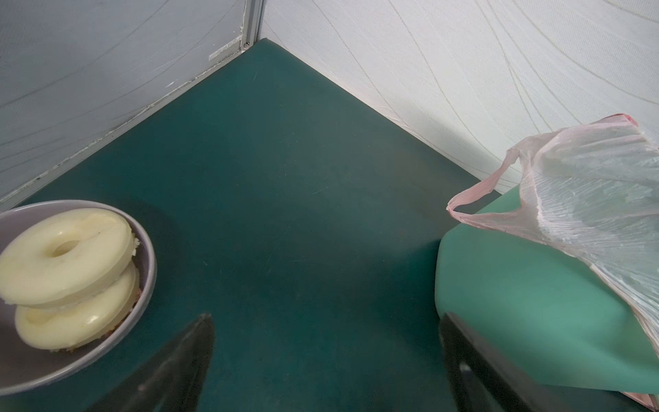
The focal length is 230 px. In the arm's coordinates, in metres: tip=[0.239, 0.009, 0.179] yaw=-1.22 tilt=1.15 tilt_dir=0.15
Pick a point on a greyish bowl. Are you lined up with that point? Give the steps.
Greyish bowl: pixel (149, 264)
Going straight down, the gripper lands at: (254, 358)
Error right in the picture ≈ -0.103 m
Error up in the picture ≈ 0.057 m
Picture right, in the arm's axes = (cos(yaw), sin(yaw)) = (cos(-1.22), sin(-1.22)) = (0.344, -0.939)
Picture up, in the arm's axes = (-sin(yaw), cos(yaw)) = (0.939, 0.344)
Move = error right · picture right + error up · picture up = -0.103 · (0.344, -0.939) + 0.057 · (0.939, 0.344) = (0.018, 0.116) m
New position = tip + move = (0.239, 0.009) + (0.018, 0.116) = (0.257, 0.125) m
Length of the move = √(0.018² + 0.116²) = 0.117 m
Lined up (within 0.02 m)? 0.117 ≥ 0.02, so no
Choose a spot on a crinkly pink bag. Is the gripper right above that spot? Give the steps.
Crinkly pink bag: pixel (588, 186)
Going straight down, the gripper lands at: (254, 358)
Error right in the picture ≈ 0.224 m
Error up in the picture ≈ 0.109 m
Picture right, in the arm's axes = (cos(yaw), sin(yaw)) = (cos(-1.22), sin(-1.22)) = (0.344, -0.939)
Picture up, in the arm's axes = (-sin(yaw), cos(yaw)) = (0.939, 0.344)
Move = error right · picture right + error up · picture up = 0.224 · (0.344, -0.939) + 0.109 · (0.939, 0.344) = (0.179, -0.173) m
New position = tip + move = (0.239, 0.009) + (0.179, -0.173) = (0.418, -0.164) m
Length of the move = √(0.179² + (-0.173)²) = 0.249 m
Lined up (within 0.02 m)? 0.249 ≥ 0.02, so no
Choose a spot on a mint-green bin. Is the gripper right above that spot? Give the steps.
Mint-green bin: pixel (534, 314)
Going straight down, the gripper lands at: (254, 358)
Error right in the picture ≈ 0.249 m
Error up in the picture ≈ 0.034 m
Picture right, in the arm's axes = (cos(yaw), sin(yaw)) = (cos(-1.22), sin(-1.22)) = (0.344, -0.939)
Picture up, in the arm's axes = (-sin(yaw), cos(yaw)) = (0.939, 0.344)
Move = error right · picture right + error up · picture up = 0.249 · (0.344, -0.939) + 0.034 · (0.939, 0.344) = (0.118, -0.222) m
New position = tip + move = (0.239, 0.009) + (0.118, -0.222) = (0.357, -0.213) m
Length of the move = √(0.118² + (-0.222)²) = 0.251 m
Lined up (within 0.02 m)? 0.251 ≥ 0.02, so no
